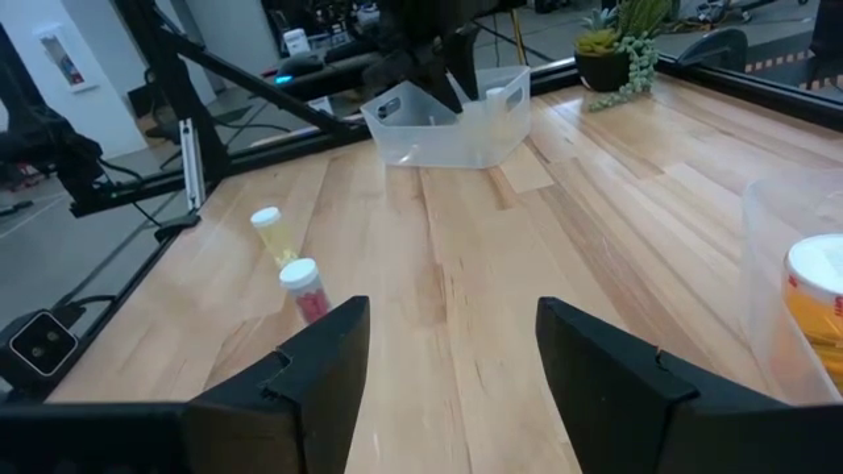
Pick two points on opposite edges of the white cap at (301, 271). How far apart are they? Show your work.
Actual span ~ 2.5 cm
Edge pixels: (281, 282), (315, 265)
Span in the image = sqrt((315 - 281)**2 + (282 - 265)**2) = 38 px
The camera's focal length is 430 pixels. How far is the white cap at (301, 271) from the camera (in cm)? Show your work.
Distance from the camera = focal length * actual span / span in the image = 430 * 2.5 / 38 = 28.3 cm
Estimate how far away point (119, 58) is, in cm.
488.3
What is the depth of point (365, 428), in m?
0.248
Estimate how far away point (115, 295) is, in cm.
45.8
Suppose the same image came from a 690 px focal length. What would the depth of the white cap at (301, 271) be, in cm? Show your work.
Distance from the camera = focal length * actual span / span in the image = 690 * 2.5 / 38 = 45.4 cm
